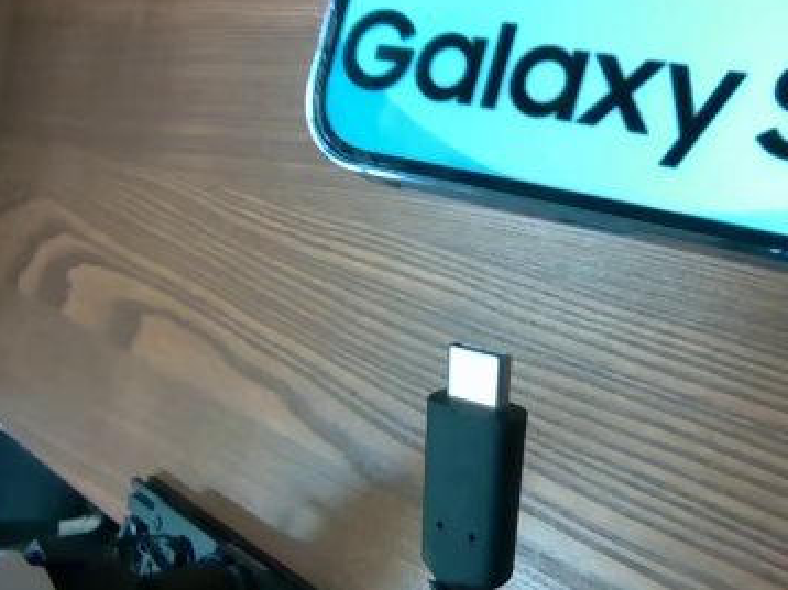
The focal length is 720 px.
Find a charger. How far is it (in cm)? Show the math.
Pixel: (478, 423)
Edge pixels: (426, 466), (520, 472)
Span in the image = sqrt((520 - 426)^2 + (472 - 466)^2) = 94 px
Actual span ≈ 1.2 cm
Distance from the camera = focal length * actual span / span in the image = 720 * 1.2 / 94 = 9.2 cm
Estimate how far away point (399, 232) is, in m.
0.435
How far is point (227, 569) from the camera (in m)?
0.459
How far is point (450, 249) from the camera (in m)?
0.413
